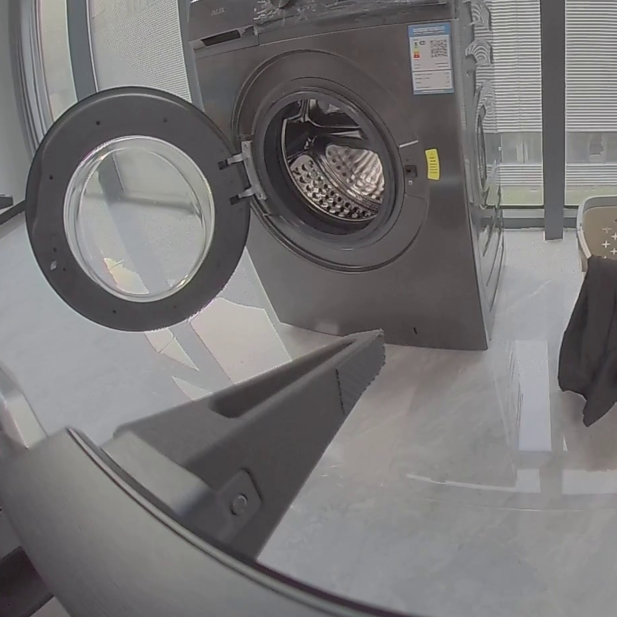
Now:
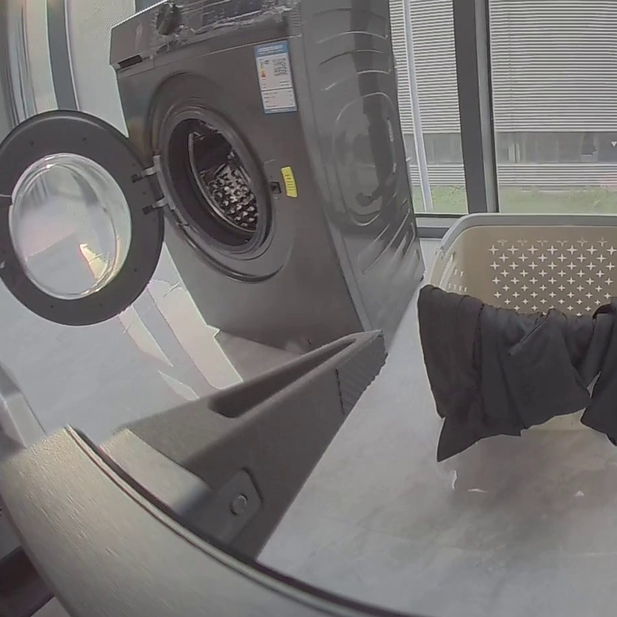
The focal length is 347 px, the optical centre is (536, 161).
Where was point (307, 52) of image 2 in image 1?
[461, 35]
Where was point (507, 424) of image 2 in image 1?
out of view
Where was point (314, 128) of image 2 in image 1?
[462, 111]
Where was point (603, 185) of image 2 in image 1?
out of view
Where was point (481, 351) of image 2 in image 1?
out of view
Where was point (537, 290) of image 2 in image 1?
out of view
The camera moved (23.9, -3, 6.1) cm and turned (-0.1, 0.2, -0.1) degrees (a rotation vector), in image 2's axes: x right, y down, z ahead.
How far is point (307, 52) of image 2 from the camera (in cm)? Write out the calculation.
In image 1: (461, 35)
Lens distortion: too large to triangulate
Depth ≈ 47.5 cm
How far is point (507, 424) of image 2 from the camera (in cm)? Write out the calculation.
In image 1: out of view, so can't triangulate
Depth ≈ 45.5 cm
